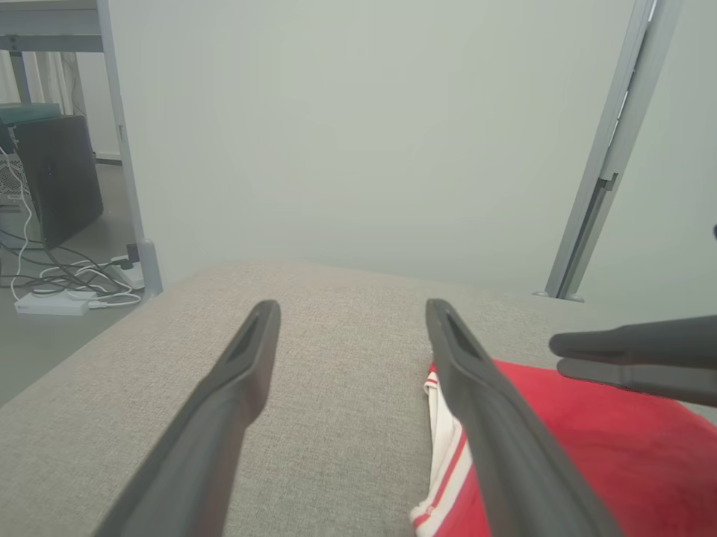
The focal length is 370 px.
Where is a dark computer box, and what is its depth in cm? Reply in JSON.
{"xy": [55, 162], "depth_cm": 130.8}
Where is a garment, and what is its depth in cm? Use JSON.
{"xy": [673, 478], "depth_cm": 21.5}
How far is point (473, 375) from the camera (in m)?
0.075
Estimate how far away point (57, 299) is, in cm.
109.3
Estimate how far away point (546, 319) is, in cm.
41.7
